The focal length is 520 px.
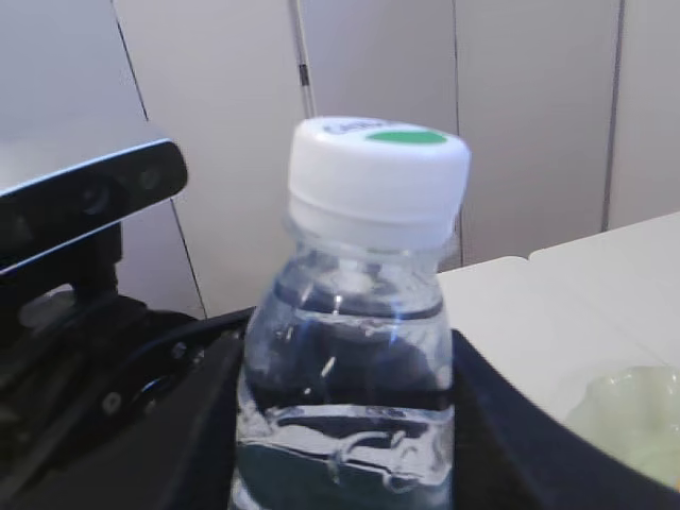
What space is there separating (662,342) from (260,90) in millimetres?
932

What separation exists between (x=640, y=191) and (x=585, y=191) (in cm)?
15.4

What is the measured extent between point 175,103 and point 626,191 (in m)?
1.25

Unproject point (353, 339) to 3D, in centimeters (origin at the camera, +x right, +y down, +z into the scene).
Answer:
(0.2, 2.1, 10.3)

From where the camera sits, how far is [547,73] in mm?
1404

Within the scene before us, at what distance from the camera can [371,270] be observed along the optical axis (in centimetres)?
10.5

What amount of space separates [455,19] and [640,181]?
0.68 metres

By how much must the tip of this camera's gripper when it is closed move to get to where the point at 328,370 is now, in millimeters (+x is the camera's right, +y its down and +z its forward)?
(-1, 1, -19)

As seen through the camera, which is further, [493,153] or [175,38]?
[493,153]

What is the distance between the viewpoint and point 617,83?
1441 millimetres

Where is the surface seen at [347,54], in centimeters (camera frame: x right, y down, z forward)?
(1.4, -42.8, 124.1)

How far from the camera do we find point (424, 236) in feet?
0.34

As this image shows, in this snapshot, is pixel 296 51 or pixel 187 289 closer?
pixel 296 51

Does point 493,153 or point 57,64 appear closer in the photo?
point 57,64

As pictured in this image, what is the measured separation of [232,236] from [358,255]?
4.220 ft

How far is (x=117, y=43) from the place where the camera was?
108.7 centimetres

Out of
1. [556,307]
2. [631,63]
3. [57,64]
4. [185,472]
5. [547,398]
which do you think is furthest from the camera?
[631,63]

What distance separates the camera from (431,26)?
1.28m

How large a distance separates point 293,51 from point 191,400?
3.912ft

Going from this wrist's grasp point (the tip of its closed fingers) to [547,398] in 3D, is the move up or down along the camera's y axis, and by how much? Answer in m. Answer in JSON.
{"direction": "down", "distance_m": 0.163}

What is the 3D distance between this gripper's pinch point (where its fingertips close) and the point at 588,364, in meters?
0.62

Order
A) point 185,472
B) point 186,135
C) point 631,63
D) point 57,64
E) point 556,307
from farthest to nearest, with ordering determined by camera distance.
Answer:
point 631,63 > point 186,135 > point 57,64 > point 556,307 > point 185,472

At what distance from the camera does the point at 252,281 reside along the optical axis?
4.678ft

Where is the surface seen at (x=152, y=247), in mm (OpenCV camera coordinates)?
(-482, 31, 1330)

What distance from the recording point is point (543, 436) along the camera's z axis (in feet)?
0.25

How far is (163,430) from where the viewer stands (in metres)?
0.08

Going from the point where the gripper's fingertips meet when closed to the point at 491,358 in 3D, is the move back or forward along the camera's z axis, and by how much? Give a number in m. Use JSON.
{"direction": "forward", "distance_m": 0.555}
